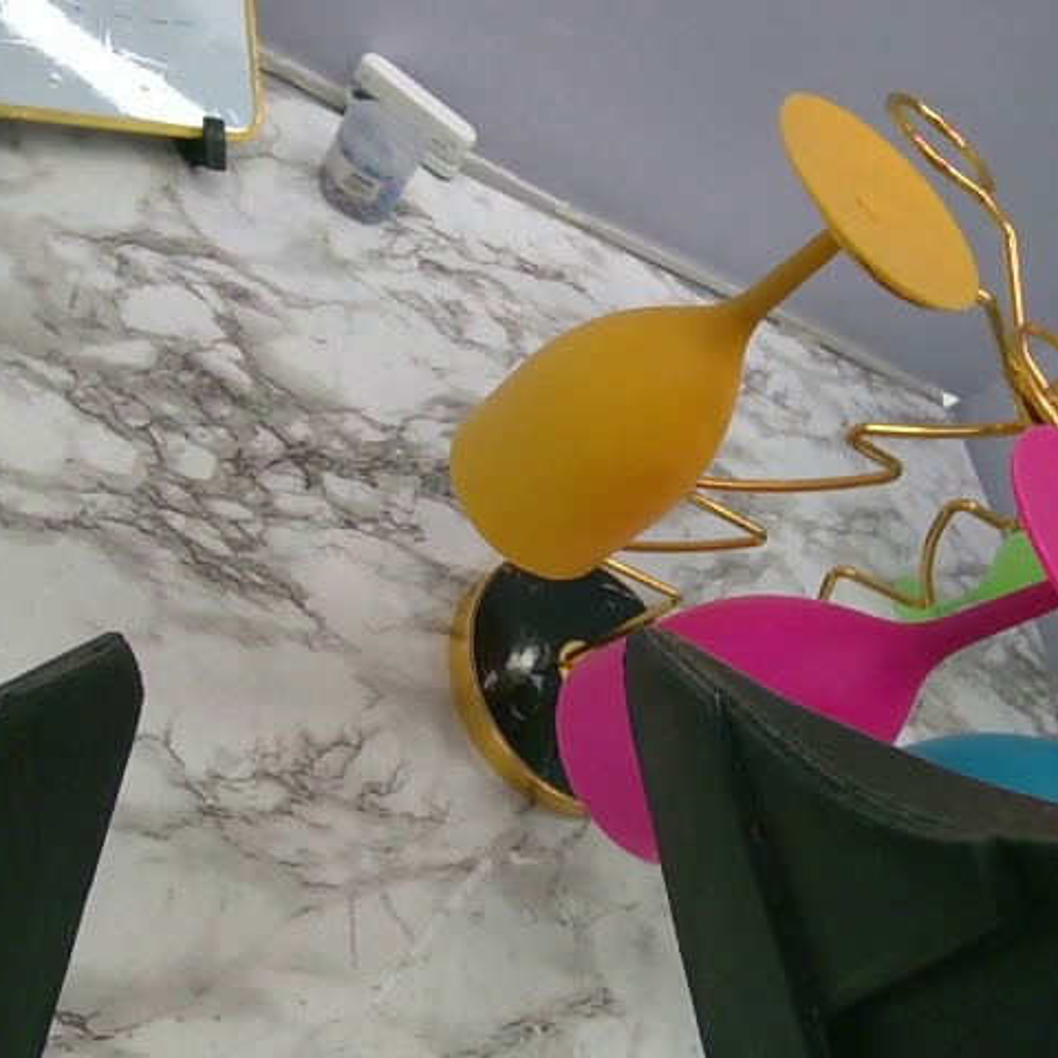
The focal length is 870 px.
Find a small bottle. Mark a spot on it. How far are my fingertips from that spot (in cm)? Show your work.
Where the fingertips would meet: at (380, 648), depth ≈ 14.9 cm
Small bottle: at (378, 148), depth ≈ 56.7 cm
Forward = object depth − fingertip depth = 56.7 − 14.9 = 41.8 cm
Right of the fingertips ≈ -2.2 cm
Down from the fingertips ≈ -27.7 cm
Distance = √(forward² + right² + down²) = √(41.8² + (-2.2)² + (-27.7)²) = 50.2 cm
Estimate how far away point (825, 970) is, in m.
0.078
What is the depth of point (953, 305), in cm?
22.4
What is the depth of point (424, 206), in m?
0.649
